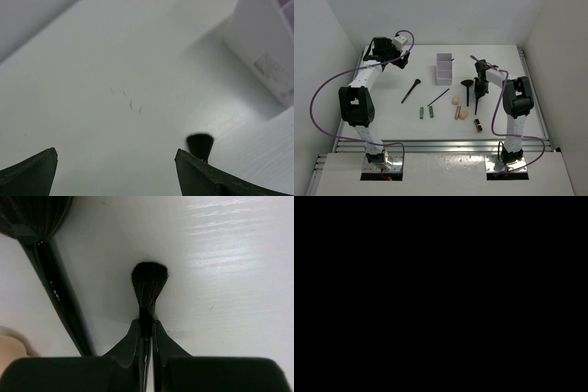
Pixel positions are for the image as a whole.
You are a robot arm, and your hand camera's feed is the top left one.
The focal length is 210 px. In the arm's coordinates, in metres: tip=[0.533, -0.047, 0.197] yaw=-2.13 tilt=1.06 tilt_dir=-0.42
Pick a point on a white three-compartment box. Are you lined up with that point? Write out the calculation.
White three-compartment box: at (265, 50)
Going straight down, the gripper lands at: (148, 158)
Gap right in the image ≈ 0.152 m
Gap up in the image ≈ 0.126 m
Image right, in the arm's axes = (cos(yaw), sin(yaw)) = (cos(-2.13), sin(-2.13)) = (-0.531, -0.848)
Image up, in the arm's axes = (-sin(yaw), cos(yaw)) = (0.848, -0.531)
Move = gap right · image right + gap up · image up = 0.152 · (-0.531, -0.848) + 0.126 · (0.848, -0.531) = (0.026, -0.196) m
Goal = tip + move = (0.533, -0.047) + (0.026, -0.196) = (0.559, -0.243) m
Distance to move = √(0.026² + (-0.196)²) = 0.198 m
Lined up (within 0.02 m)? 0.198 ≥ 0.02, so no
